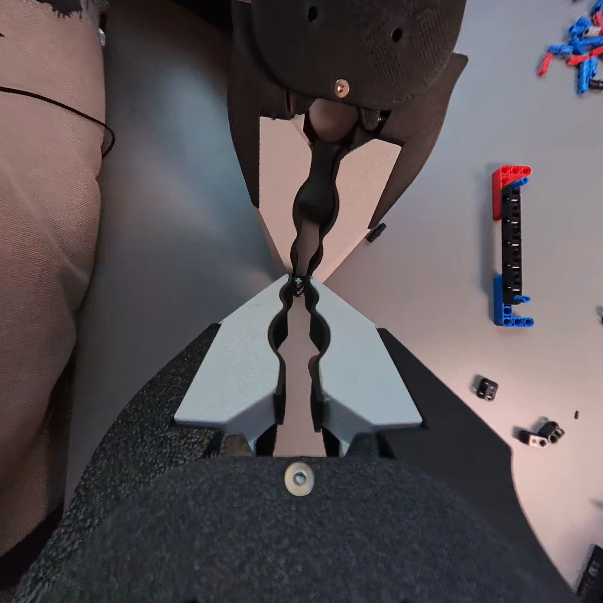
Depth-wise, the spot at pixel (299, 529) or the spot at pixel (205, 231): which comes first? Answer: the spot at pixel (299, 529)
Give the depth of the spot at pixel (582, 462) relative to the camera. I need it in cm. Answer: 18.8 centimeters
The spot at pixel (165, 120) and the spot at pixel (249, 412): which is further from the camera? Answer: the spot at pixel (165, 120)
